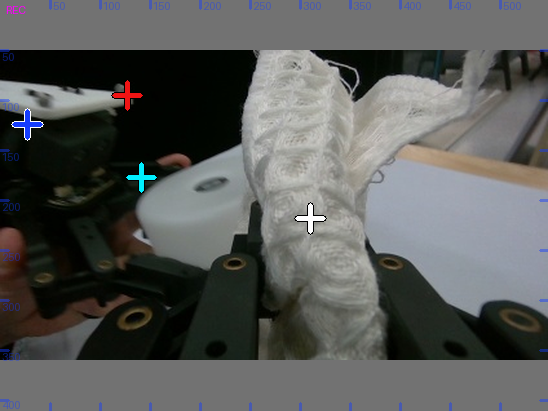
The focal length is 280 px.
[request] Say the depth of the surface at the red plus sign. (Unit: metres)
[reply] 0.173 meters
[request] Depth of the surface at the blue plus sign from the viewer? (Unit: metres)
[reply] 0.137 meters
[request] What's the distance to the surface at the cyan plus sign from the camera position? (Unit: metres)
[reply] 0.207 meters
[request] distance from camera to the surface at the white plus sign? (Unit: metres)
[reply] 0.069 meters
